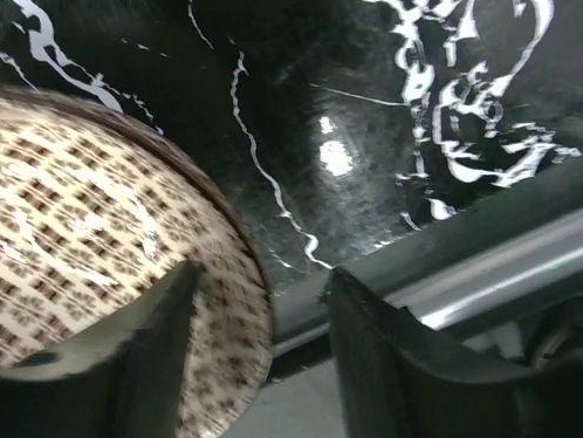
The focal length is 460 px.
dist the point at column 464, row 260 to the point at column 359, row 7 (cm) = 11.2
camera range to the point at column 491, row 116 (cm) = 15.7
true distance the point at column 369, row 64 to the point at column 491, row 116 (cm) = 4.7
the point at column 49, row 114/the point at column 355, row 28 closer to camera = point at column 49, row 114
the point at column 361, row 396 depth (cm) = 10.0
nearer of the point at column 464, row 260 and the point at column 359, row 7 = point at column 359, row 7
the point at column 369, row 64 distance from viewpoint (cm) = 14.4
straight-line distance the point at column 49, row 114 to the point at column 361, row 396 (cm) = 8.5
